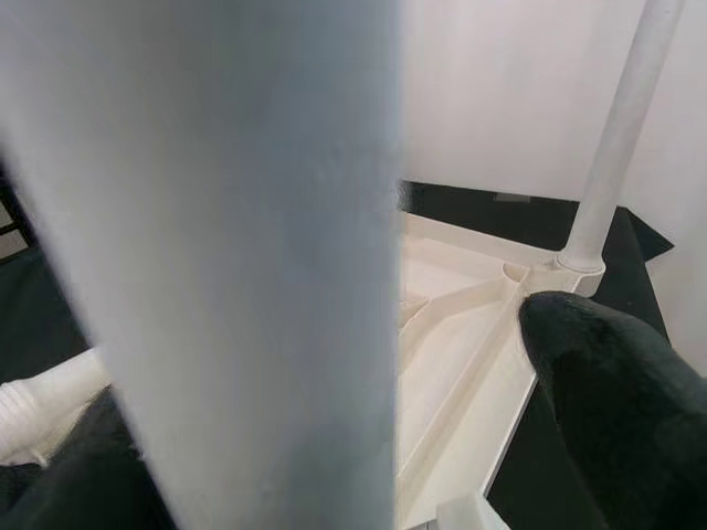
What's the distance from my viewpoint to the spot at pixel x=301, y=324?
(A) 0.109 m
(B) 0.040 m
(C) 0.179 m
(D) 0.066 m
D

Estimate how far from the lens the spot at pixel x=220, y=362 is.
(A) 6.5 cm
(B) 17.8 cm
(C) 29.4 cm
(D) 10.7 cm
A

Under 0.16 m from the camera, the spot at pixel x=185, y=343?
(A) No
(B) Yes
B

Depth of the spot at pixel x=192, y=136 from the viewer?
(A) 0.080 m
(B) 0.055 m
B

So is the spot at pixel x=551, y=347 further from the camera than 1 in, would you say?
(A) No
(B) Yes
B

